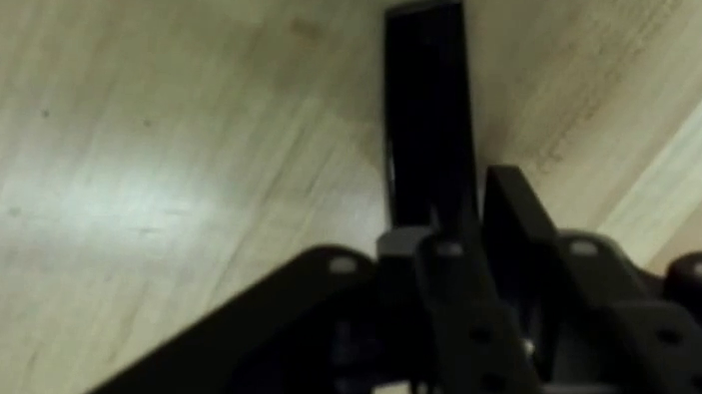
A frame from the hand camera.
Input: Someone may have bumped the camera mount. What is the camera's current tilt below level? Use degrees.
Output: Around 49 degrees.
